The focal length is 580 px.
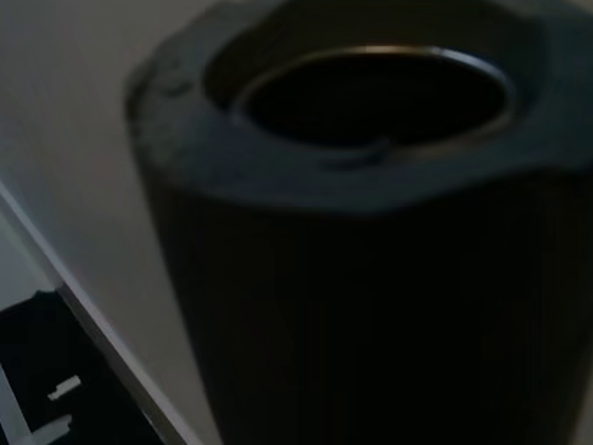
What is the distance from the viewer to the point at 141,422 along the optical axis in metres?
0.894

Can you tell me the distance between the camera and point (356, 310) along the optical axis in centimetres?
6.3

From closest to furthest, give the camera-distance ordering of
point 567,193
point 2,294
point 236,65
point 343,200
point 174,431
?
1. point 343,200
2. point 236,65
3. point 567,193
4. point 174,431
5. point 2,294

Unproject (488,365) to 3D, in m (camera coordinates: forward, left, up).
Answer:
(0.074, -0.024, -0.018)

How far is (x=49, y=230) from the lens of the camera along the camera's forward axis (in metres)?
1.009

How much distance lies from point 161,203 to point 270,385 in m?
0.025

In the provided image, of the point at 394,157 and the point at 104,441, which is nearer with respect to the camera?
the point at 394,157

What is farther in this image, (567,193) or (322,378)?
(567,193)

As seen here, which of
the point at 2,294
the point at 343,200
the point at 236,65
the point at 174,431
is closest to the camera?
the point at 343,200

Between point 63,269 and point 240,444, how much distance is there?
1009 millimetres

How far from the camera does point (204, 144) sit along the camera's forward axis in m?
0.071

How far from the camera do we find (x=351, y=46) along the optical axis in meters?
0.100

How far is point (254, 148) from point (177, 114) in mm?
17

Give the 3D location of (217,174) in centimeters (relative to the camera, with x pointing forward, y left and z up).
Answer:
(6.5, 0.9, 0.5)

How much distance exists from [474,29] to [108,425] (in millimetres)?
899

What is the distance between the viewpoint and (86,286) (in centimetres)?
95.0

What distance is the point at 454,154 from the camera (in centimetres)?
7.0

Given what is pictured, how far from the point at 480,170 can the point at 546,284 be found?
5.8 cm

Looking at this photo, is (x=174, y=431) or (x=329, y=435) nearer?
(x=329, y=435)

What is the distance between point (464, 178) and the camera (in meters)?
0.064

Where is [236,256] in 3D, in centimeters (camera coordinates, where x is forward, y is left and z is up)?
(6.4, 0.7, -0.4)

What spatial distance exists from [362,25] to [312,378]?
0.070 meters

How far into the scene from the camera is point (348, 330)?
0.212 feet
